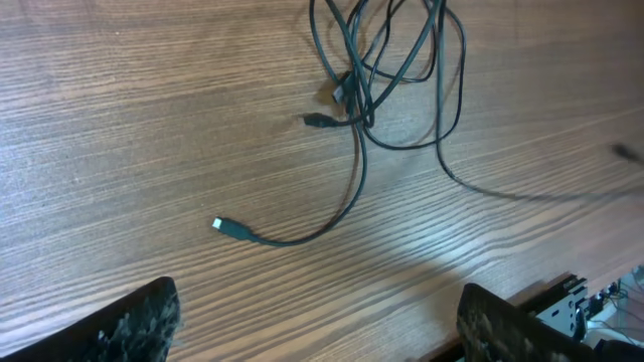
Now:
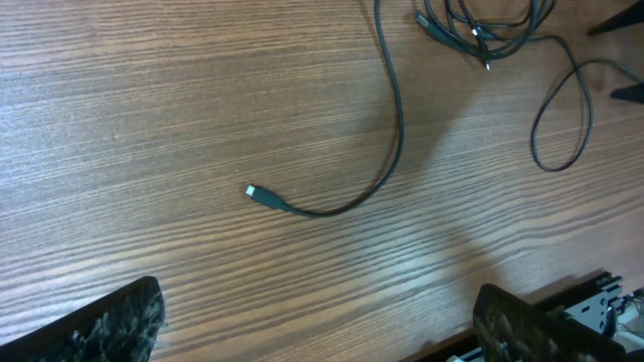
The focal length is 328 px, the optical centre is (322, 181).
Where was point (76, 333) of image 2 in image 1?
on the gripper
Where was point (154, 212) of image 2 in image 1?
[119, 252]
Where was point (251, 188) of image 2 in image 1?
[217, 221]
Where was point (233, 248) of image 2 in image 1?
[203, 282]
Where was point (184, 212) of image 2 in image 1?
[150, 250]
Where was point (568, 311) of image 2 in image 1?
[539, 316]
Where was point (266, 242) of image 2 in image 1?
[236, 274]
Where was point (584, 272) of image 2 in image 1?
[552, 276]
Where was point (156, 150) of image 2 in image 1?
[119, 190]
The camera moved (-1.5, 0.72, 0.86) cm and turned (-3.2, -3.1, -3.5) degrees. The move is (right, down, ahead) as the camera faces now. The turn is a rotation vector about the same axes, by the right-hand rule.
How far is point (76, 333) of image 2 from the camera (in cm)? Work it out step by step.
In image 1: it moves with the camera, so can't triangulate
Depth by eye ≈ 6.3 cm
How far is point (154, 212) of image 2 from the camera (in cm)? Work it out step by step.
In image 1: (119, 252)
Lens distortion: small
Corrected for the turn = (119, 252) rotated by (3.2, 3.1, 3.5) degrees = (141, 220)
Shift in x = 141 − 154 = -13 px
Pixels from centre = 141 − 322 = -181 px
Depth = (focal length × move right − pixels from centre × move ahead) ÷ shift = (328 × (-1.5) − (-181) × 0.86) ÷ (-13) = (-492 − (-155.66)) ÷ (-13) = -336.34 ÷ (-13) = 25.9 cm
